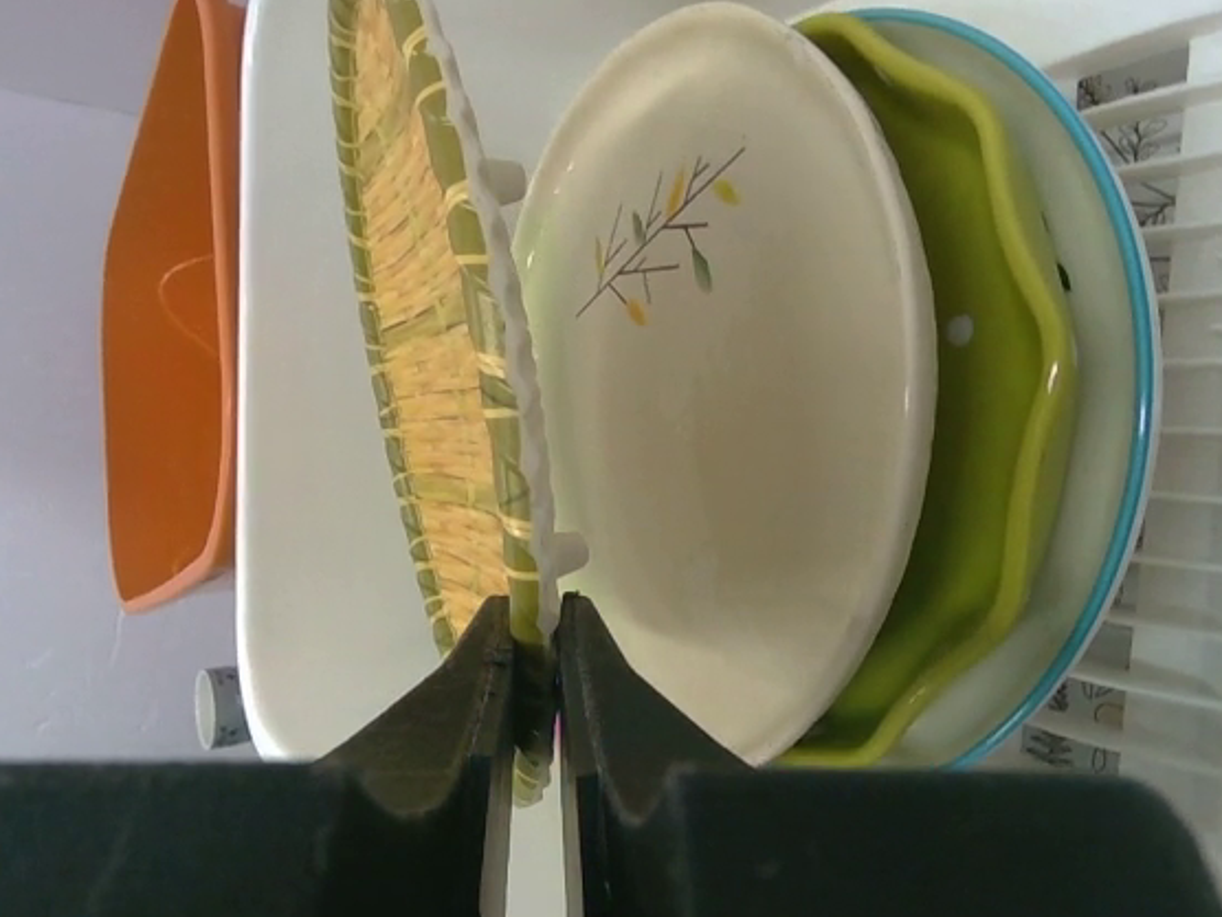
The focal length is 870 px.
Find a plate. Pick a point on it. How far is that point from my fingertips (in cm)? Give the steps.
Where the fingertips would meet: at (540, 613), depth ≈ 14.9 cm
Plate: at (719, 251), depth ≈ 21.6 cm
Forward = object depth - fingertip depth = 21.6 - 14.9 = 6.7 cm
Right of the fingertips ≈ 4.4 cm
Down from the fingertips ≈ -8.2 cm
Distance = √(forward² + right² + down²) = √(6.7² + 4.4² + (-8.2)²) = 11.5 cm
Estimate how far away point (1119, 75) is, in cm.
20.1
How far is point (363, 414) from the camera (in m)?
0.330
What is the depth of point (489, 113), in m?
0.336
